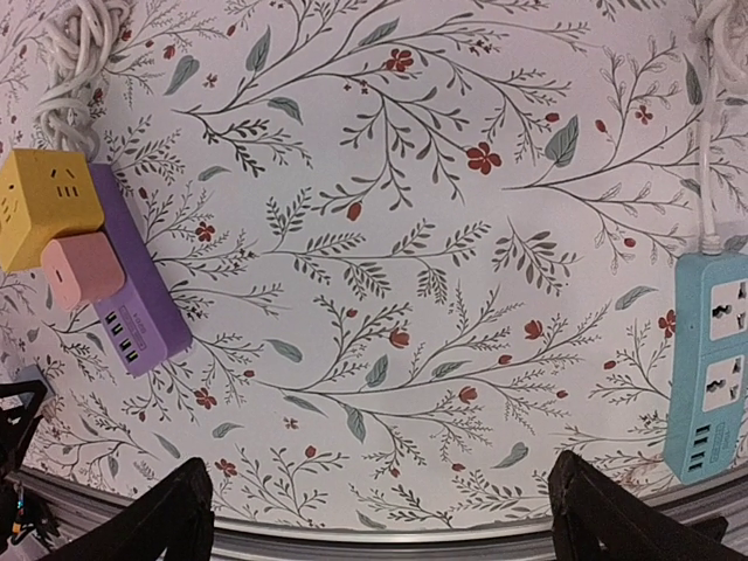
Swinging the camera right or left would put the yellow cube at (48, 192) farther from the centre of view. Which is it? right
For a person facing the camera, which one is on their right, the yellow cube at (48, 192) or the teal power strip at (707, 396)? the yellow cube
